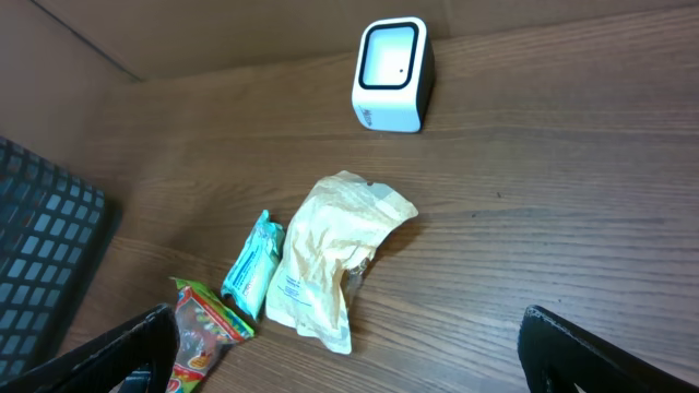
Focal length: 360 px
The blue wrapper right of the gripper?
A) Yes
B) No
B
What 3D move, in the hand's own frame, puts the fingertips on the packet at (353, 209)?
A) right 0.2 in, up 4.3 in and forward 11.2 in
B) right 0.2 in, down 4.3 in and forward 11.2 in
B
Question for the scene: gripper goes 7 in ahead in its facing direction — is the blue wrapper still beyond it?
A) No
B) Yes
B
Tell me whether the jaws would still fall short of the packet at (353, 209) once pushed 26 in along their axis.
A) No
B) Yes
A
